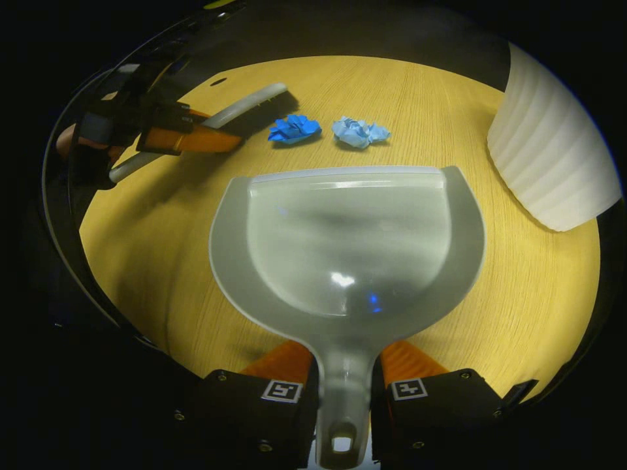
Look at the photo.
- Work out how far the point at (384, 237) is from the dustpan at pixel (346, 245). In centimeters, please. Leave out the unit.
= 3.0
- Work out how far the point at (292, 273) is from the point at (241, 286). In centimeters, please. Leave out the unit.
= 4.2
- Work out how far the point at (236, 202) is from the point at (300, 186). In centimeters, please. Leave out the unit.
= 5.8
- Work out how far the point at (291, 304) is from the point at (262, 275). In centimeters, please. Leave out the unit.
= 3.6
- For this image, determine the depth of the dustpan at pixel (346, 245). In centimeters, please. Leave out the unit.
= 16.5
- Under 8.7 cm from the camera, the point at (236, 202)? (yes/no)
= no
